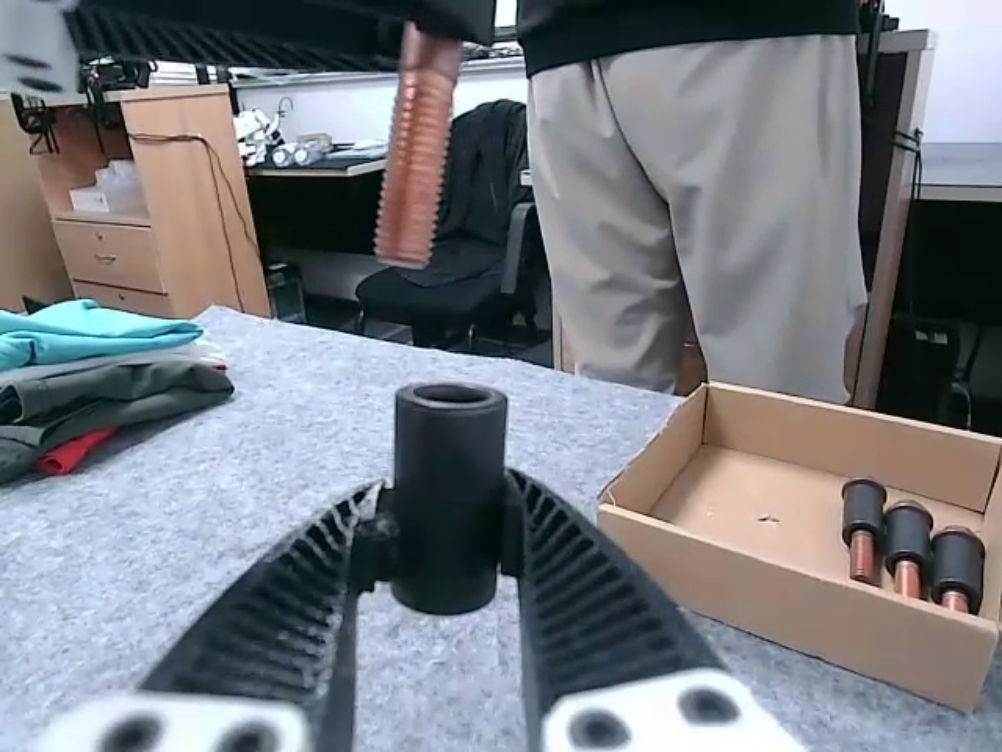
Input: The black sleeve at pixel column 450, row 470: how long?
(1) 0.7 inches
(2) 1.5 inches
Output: 2
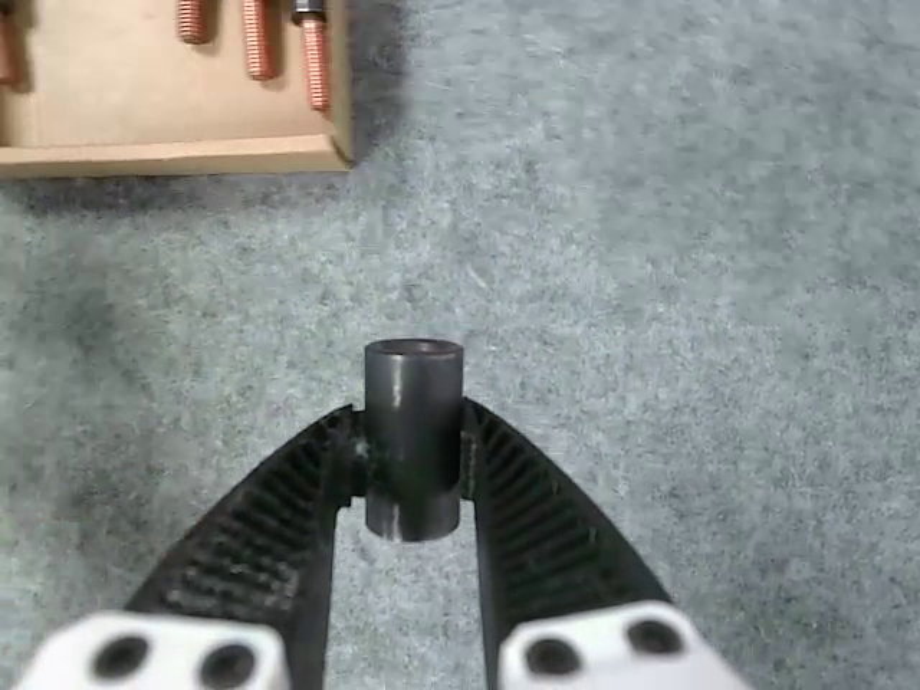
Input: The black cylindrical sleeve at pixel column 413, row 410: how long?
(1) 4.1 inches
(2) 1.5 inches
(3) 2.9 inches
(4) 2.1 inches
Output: 2
